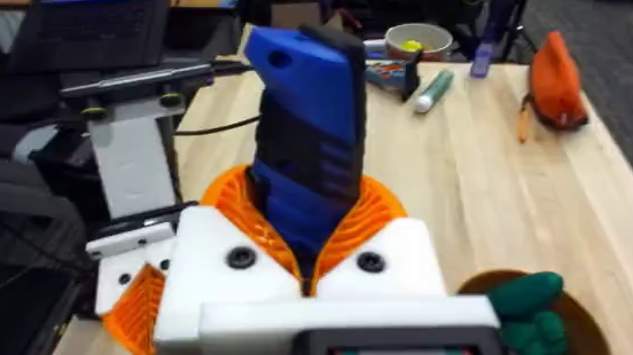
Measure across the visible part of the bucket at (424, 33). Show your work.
Physical size ≈ 15.3 cm
Edge pixels: (385, 40), (452, 43)
Apparent size = √((452 − 385)² + (43 − 40)²) = 67 px
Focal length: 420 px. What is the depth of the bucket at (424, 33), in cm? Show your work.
Depth = focal length × physical size ÷ apparent size = 420 × 15.3 ÷ 67 = 95.9 cm
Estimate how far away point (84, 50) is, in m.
1.022
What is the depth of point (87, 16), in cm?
107.9
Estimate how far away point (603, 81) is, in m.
2.411
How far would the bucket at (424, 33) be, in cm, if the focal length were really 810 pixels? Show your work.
Depth = focal length × physical size ÷ apparent size = 810 × 15.3 ÷ 67 = 185.0 cm
